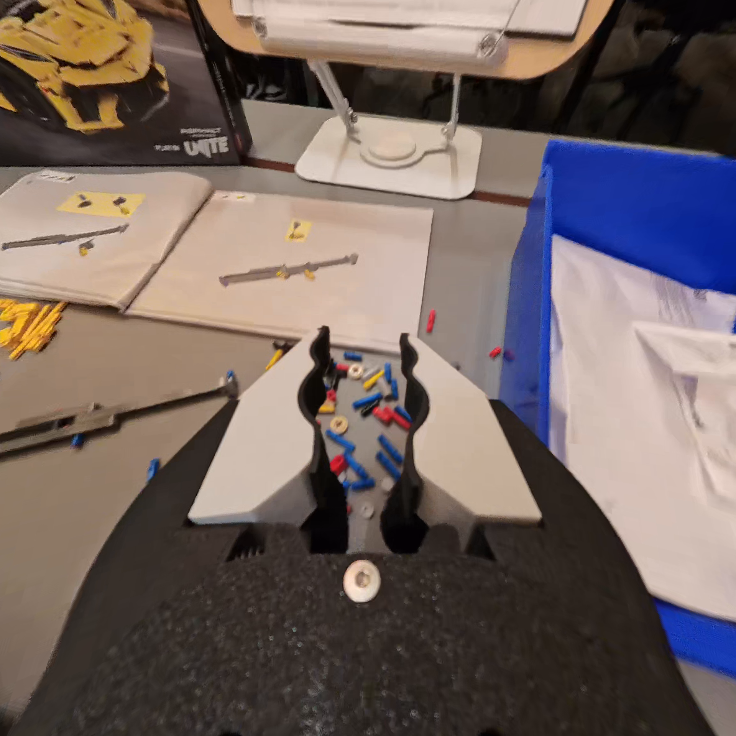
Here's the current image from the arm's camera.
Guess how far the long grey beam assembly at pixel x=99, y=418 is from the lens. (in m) About 0.230 meters.
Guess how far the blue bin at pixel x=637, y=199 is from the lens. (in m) About 0.242 meters.
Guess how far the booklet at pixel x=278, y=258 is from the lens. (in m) About 0.314 meters.
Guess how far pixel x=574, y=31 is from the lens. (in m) About 0.226 meters.
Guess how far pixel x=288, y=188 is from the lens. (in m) About 0.379 meters.
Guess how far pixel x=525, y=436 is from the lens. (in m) About 0.081 meters.
